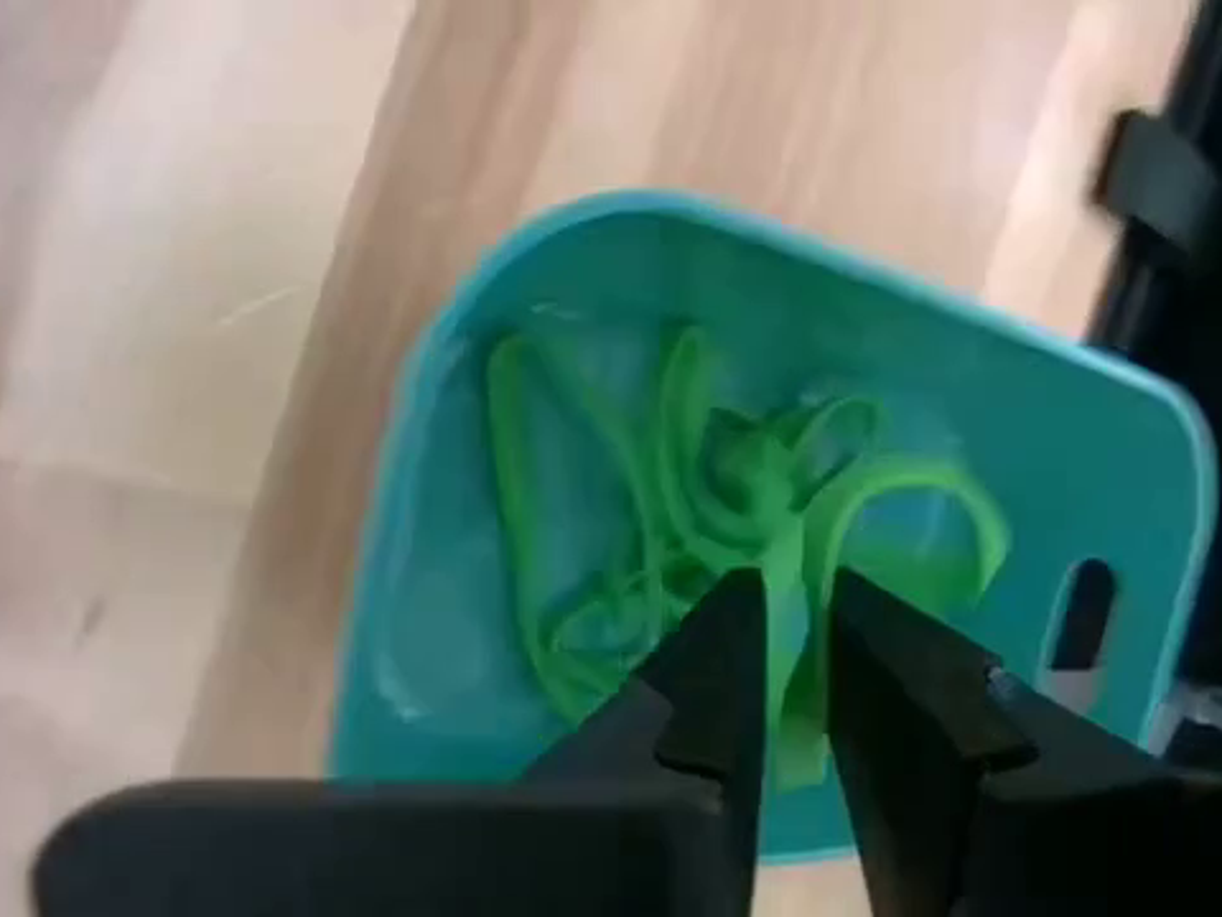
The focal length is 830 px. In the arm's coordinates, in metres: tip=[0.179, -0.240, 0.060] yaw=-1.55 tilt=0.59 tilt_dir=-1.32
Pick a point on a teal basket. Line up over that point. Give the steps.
Teal basket: pixel (1075, 434)
Where the gripper would land: (589, 509)
Gap right in the picture ≈ 0.091 m
Gap up in the picture ≈ 0.012 m
Picture right, in the arm's axes = (cos(yaw), sin(yaw)) = (cos(-1.55), sin(-1.55)) = (0.021, -1.000)
Picture up, in the arm's axes = (-sin(yaw), cos(yaw)) = (1.000, 0.021)
Move = gap right × picture right + gap up × picture up = 0.091 × (0.021, -1.000) + 0.012 × (1.000, 0.021) = (0.014, -0.091) m
Goal = tip + move = (0.179, -0.240) + (0.014, -0.091) = (0.193, -0.331) m
Length of the move = √(0.014² + (-0.091)²) = 0.092 m
Lined up before moving (within 0.02 m)? 0.092 ≥ 0.02, so no
